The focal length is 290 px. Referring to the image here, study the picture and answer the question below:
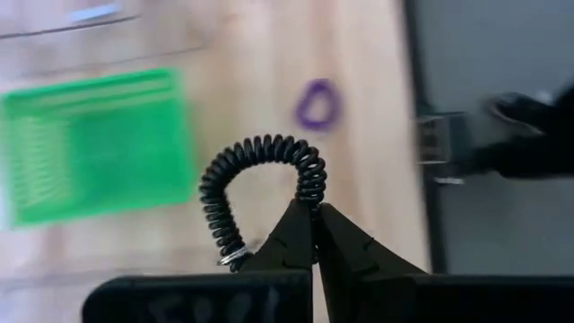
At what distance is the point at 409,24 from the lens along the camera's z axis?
308mm

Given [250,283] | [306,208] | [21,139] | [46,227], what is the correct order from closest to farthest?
[250,283] < [306,208] < [21,139] < [46,227]

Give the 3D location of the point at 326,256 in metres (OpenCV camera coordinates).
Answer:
(0.010, 0.026, 0.083)

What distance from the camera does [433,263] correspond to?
11.82 inches

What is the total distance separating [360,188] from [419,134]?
8.1 centimetres

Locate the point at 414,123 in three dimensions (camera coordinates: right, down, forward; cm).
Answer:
(13.1, -4.3, 30.3)

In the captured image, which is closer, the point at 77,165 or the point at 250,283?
the point at 250,283

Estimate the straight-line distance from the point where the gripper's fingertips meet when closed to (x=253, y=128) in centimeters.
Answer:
20.5

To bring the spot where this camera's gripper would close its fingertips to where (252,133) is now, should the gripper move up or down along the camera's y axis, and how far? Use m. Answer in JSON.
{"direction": "up", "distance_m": 0.051}

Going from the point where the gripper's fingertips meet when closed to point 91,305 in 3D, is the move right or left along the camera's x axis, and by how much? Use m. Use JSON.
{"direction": "left", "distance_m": 0.035}

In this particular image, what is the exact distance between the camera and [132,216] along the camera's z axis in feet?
0.966

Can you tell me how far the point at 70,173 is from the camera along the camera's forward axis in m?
0.288

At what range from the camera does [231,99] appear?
11.86 inches

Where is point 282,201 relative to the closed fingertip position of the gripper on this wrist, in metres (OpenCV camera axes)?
(-0.018, 0.019, 0.189)

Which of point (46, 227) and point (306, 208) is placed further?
point (46, 227)

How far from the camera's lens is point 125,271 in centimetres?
29.3

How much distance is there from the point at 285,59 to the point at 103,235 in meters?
0.260

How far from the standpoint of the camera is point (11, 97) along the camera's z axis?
240mm

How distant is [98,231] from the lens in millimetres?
293

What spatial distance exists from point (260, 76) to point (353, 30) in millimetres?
111

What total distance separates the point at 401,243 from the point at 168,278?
0.993ft

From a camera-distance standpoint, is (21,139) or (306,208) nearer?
(306,208)

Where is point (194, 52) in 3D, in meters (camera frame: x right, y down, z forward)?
(-0.100, -0.117, 0.302)

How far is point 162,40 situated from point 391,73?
0.795ft

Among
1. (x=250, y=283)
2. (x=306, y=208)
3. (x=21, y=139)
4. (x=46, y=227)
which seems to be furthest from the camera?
(x=46, y=227)

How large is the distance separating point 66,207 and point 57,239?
49 mm

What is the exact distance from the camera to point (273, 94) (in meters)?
0.302
